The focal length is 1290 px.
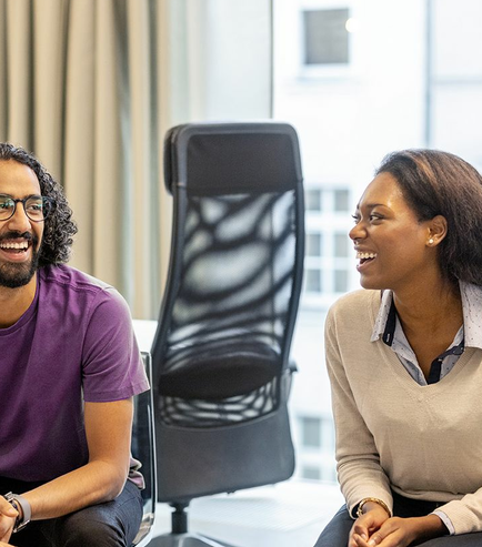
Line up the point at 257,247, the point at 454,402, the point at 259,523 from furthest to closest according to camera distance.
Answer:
the point at 259,523 → the point at 257,247 → the point at 454,402

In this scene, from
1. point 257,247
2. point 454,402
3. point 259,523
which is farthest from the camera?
point 259,523

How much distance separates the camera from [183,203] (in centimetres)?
284

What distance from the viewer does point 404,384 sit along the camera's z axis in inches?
80.6

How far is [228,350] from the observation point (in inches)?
115

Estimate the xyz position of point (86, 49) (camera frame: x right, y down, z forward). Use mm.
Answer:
(-486, -702, 4106)

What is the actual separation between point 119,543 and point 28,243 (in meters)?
0.55

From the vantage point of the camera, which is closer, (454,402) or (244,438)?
(454,402)

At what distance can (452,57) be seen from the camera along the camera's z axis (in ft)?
13.0

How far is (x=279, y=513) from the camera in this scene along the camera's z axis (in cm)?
394

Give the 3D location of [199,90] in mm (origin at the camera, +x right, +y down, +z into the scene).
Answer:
(-127, -558, 3991)

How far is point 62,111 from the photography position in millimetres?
4207

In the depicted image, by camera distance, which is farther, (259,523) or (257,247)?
(259,523)

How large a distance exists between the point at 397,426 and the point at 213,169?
101 centimetres

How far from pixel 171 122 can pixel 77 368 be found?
1914mm

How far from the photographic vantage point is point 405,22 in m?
4.02

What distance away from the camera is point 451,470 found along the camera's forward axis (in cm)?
203

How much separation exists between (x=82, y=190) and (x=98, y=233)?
0.52 feet

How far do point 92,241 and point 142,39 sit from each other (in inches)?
25.6

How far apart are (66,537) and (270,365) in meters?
1.02

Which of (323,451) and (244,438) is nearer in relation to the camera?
(244,438)

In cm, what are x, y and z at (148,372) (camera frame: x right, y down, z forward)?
(-19, 20, 262)

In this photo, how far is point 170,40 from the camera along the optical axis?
4014 mm
